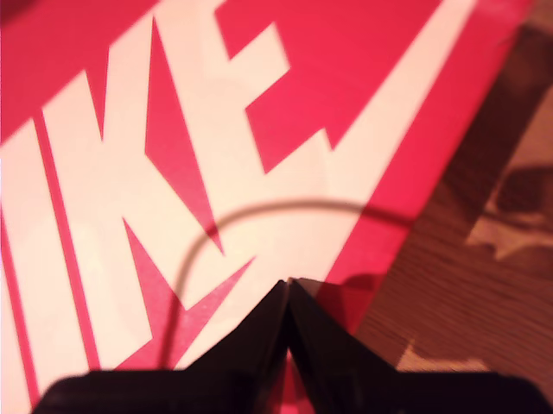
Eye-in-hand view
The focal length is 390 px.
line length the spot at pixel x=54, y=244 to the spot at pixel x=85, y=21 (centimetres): 9.7
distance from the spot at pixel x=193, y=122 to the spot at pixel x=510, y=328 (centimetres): 20.0
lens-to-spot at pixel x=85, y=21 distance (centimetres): 17.1
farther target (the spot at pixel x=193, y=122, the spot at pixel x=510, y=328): spot at pixel x=510, y=328
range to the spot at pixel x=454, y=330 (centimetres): 22.4
